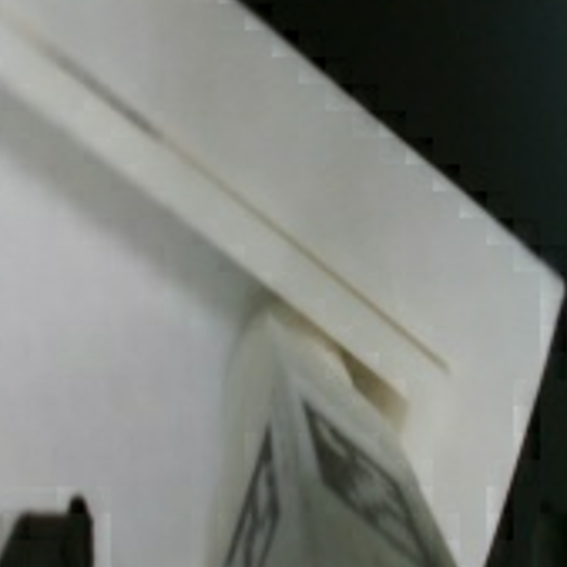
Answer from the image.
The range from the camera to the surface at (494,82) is 14.0 cm.
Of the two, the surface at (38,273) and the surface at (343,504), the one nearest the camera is the surface at (343,504).
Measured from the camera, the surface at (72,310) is 13.4 cm away.
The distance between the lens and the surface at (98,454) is 13.9 cm.
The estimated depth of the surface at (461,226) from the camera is 11.5 cm.
